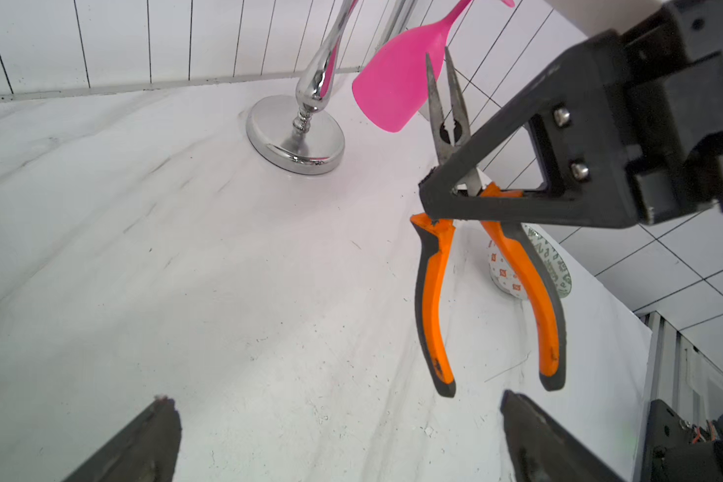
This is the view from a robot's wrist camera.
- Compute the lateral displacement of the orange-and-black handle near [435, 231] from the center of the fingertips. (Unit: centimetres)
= 4.7 to the right
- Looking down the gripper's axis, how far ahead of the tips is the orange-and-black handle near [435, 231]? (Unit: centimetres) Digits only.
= 6.9
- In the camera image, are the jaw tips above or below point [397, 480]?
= above
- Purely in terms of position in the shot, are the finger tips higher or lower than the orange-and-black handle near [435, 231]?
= lower
